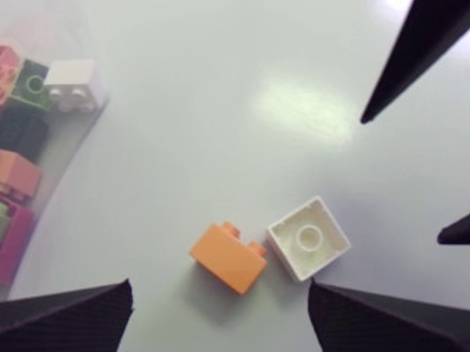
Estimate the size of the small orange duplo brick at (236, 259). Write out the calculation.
Physical size ≈ 3.0 cm
Endpoints: (203, 234), (256, 274)
Size in pixels = √((256 - 203)² + (274 - 234)²) = 66 px
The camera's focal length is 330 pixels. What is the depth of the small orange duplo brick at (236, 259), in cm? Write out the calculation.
Depth = focal length · physical size / size in pixels = 330 · 3.0 / 66 = 15.0 cm
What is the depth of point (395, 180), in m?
0.187
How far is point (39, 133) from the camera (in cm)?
18.0
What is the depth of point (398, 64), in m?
0.104
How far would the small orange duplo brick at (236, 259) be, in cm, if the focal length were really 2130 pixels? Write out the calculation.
Depth = focal length · physical size / size in pixels = 2130 · 3.0 / 66 = 96.8 cm
